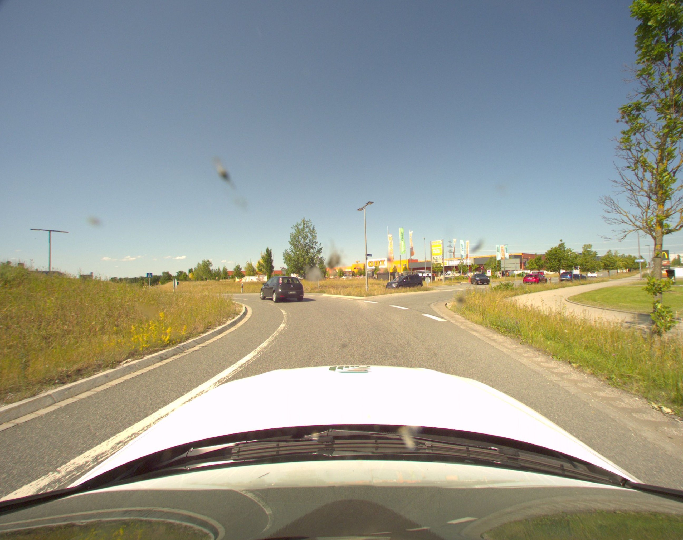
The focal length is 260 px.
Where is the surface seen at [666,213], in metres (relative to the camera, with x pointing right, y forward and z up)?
(4.87, 3.89, 0.82)

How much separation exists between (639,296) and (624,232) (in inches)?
505

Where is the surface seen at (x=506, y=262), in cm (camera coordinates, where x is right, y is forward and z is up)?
(3079, 4909, 115)

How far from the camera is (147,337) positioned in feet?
17.4

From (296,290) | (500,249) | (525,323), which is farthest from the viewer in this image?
(500,249)

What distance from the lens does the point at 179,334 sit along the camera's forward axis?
18.3 feet

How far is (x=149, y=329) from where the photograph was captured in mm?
5809

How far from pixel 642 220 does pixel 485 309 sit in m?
4.70

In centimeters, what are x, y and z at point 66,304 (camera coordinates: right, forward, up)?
(-756, 692, -97)

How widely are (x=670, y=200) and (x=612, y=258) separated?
62.7 metres

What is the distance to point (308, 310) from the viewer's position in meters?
10.6

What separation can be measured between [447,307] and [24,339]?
11970mm

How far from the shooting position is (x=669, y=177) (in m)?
4.20

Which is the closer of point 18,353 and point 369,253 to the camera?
point 18,353

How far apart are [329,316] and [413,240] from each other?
37804 millimetres

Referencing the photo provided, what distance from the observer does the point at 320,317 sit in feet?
28.6

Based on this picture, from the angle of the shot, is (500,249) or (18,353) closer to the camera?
(18,353)

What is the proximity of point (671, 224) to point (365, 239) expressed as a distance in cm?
1684

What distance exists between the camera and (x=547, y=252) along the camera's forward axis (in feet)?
98.5

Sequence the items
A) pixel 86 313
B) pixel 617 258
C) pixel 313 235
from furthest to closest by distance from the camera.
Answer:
pixel 617 258
pixel 313 235
pixel 86 313

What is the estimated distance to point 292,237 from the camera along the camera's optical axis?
4175 centimetres

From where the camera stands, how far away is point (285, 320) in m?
8.34

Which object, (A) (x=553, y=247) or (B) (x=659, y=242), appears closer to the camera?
(B) (x=659, y=242)
